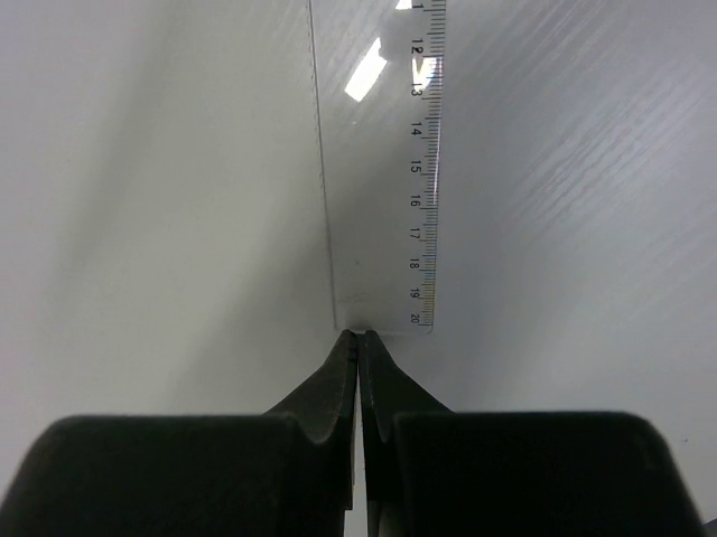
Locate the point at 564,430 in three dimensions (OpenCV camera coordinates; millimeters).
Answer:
(15, 12, 34)

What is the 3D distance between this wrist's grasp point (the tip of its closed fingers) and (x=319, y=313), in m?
0.016

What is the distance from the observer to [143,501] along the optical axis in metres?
0.031

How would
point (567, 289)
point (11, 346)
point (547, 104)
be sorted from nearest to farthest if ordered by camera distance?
point (547, 104)
point (567, 289)
point (11, 346)

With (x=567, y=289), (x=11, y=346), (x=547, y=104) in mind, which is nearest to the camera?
(x=547, y=104)

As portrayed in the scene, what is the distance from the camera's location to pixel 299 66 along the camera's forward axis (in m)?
0.114

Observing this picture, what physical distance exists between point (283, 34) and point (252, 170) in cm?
3.7

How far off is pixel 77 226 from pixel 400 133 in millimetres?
110

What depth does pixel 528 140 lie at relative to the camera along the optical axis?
0.375 ft

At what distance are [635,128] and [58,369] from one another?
21.5 cm

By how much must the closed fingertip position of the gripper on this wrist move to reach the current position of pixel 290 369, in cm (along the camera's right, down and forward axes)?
(-2.4, 1.2, 1.0)

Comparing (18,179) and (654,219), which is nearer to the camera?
(654,219)

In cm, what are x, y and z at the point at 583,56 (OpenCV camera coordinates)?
(5.2, -5.2, 10.4)

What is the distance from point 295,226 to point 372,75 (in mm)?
48

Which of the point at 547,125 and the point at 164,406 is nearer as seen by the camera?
the point at 547,125

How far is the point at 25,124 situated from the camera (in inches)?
5.14

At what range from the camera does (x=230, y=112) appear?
4.77 inches

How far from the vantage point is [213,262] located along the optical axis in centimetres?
14.3

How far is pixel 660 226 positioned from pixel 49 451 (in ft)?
0.454

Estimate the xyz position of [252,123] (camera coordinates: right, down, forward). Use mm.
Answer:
(-31, -41, 122)

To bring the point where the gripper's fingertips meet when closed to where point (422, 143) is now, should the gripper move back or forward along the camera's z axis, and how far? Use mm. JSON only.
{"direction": "back", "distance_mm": 31}

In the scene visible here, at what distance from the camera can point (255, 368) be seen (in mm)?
161

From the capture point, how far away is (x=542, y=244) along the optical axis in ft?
0.414

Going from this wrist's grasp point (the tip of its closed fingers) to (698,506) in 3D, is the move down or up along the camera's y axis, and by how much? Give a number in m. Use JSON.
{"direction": "down", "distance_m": 0.064}

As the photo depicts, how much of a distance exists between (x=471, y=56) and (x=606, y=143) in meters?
0.041

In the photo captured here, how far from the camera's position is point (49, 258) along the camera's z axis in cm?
15.1
